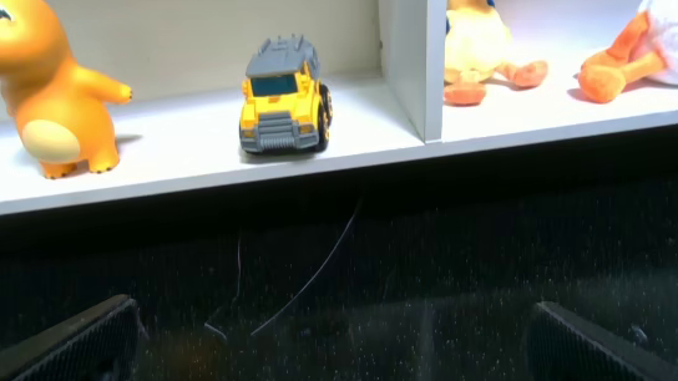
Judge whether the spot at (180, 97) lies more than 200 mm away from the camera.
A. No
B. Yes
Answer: B
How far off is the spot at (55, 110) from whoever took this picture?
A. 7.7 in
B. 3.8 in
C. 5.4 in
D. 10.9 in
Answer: D
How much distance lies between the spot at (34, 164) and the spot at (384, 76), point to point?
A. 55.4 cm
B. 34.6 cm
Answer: B
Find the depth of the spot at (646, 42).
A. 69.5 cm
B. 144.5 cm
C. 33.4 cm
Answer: C
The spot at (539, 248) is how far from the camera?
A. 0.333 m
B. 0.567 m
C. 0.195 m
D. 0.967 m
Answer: A
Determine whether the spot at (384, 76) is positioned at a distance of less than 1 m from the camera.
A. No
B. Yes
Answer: B
